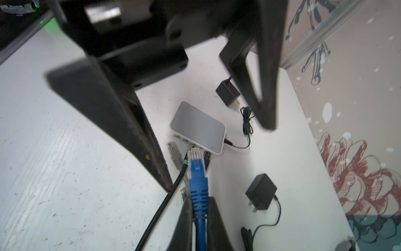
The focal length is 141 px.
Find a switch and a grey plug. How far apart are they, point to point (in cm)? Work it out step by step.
Switch: pixel (198, 127), depth: about 25.6 cm
Grey plug: pixel (174, 154), depth: about 23.2 cm
Gap across the image: about 5.7 cm
Depth gap = 25.6 - 23.2 = 2.4 cm
Straight-line distance = sqrt(gap across the image^2 + depth gap^2) = sqrt(5.7^2 + 2.4^2) = 6.2 cm
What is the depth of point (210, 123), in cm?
27.2
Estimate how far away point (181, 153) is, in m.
0.243
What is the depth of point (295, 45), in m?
0.594
